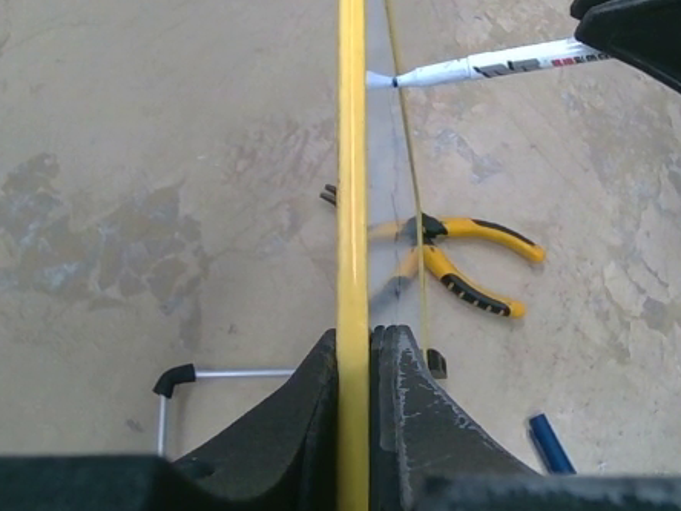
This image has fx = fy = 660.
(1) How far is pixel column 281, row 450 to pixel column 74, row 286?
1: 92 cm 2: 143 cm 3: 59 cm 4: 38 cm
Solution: 4: 38 cm
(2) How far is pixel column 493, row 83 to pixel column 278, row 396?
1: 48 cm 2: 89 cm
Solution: 1: 48 cm
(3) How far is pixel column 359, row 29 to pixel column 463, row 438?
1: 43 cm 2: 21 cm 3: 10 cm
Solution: 3: 10 cm
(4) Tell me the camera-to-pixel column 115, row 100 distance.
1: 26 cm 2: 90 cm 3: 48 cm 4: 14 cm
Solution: 3: 48 cm
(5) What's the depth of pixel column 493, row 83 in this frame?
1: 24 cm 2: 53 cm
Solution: 2: 53 cm
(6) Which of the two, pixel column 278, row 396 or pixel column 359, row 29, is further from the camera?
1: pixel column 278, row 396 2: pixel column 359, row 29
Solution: 2: pixel column 359, row 29
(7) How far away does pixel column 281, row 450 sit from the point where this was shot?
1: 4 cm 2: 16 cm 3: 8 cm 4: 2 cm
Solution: 3: 8 cm
